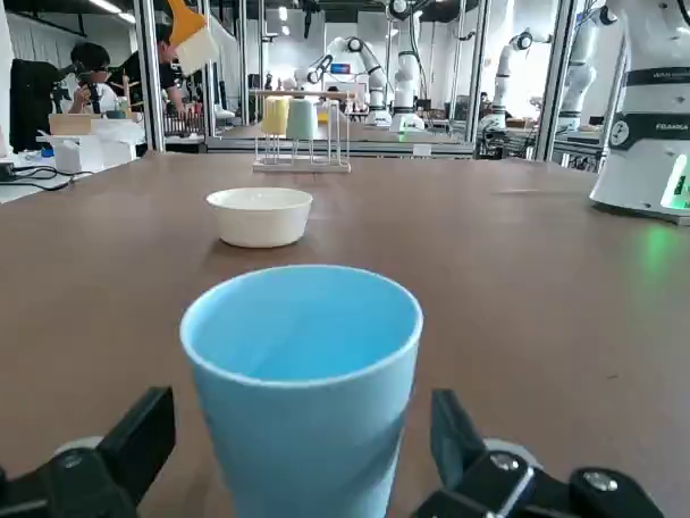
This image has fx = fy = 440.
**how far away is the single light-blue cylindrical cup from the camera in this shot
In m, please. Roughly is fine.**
0.11

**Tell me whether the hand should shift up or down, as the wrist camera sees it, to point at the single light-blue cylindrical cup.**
up

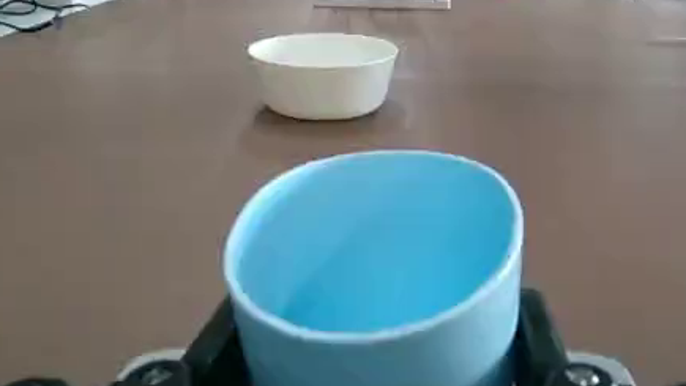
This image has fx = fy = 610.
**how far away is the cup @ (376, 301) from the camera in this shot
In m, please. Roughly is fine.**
0.18

